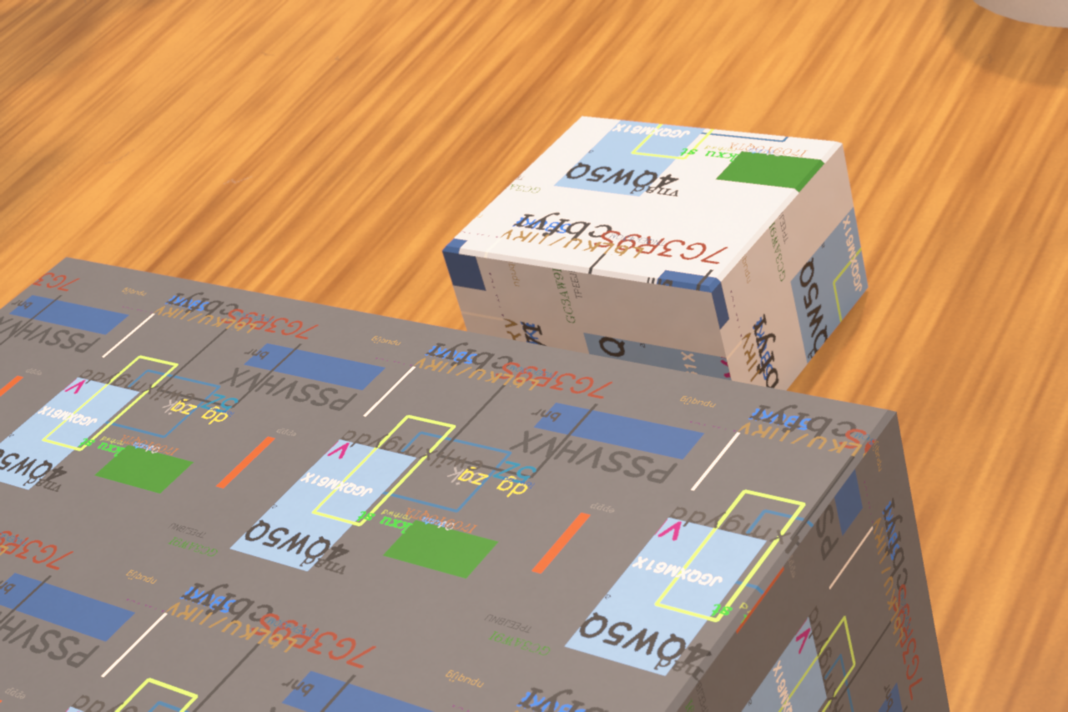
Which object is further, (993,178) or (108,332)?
(993,178)

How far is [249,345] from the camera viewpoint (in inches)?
12.75

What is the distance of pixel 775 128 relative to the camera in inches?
18.50

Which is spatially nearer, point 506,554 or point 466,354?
point 506,554

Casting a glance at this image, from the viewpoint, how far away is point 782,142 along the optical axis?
0.391 meters

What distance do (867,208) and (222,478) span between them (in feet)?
0.617

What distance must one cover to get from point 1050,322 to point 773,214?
0.060 m

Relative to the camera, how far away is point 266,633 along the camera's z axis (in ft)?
0.861

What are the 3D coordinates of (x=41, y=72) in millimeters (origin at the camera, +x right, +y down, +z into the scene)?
(-152, -87, 611)

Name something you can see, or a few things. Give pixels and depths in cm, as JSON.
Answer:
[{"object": "box", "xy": [668, 250], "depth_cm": 36.8}]

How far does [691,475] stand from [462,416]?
41mm

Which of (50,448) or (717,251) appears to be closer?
(50,448)

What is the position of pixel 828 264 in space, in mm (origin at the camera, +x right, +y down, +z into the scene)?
(58, -18, 389)

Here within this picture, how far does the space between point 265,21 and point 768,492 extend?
0.377m

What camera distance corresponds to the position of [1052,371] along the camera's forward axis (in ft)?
1.212

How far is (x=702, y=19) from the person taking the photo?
1.732 ft

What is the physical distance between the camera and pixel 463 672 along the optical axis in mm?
247

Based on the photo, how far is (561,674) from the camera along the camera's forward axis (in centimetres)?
24.2
